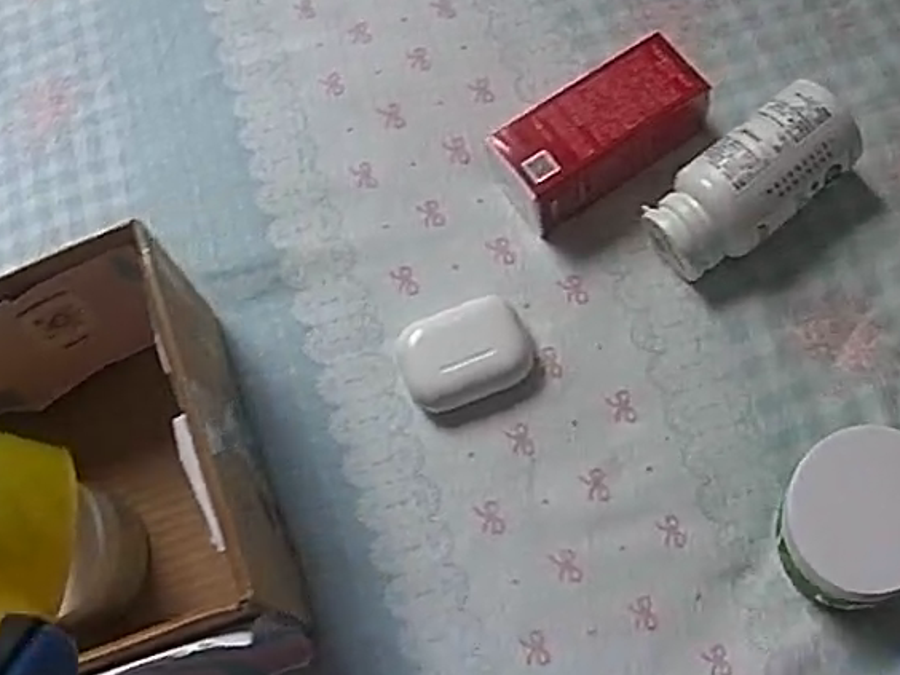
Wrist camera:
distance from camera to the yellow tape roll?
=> Depth: 36.5 cm.
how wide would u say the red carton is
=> Just about 5.3 cm.
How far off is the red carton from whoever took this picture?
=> 44.6 cm from the camera.
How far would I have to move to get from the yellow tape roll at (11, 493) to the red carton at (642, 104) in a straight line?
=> 32.9 cm or so.
